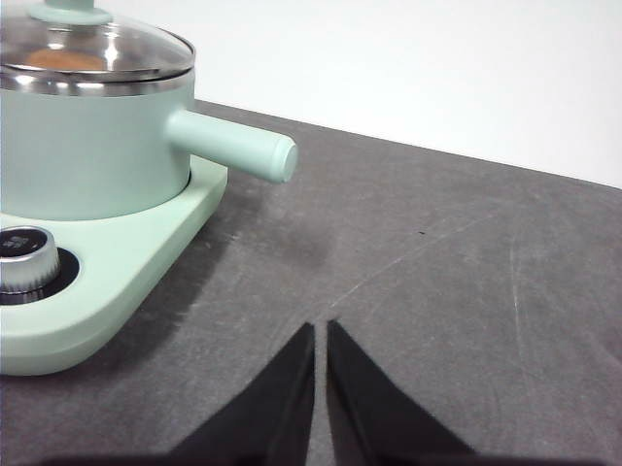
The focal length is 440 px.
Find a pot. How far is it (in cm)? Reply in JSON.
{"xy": [102, 130], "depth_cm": 25.5}
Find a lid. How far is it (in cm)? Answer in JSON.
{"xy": [59, 41], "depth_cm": 25.0}
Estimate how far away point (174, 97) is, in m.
0.281
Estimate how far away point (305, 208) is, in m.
0.463
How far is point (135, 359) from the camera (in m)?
0.261
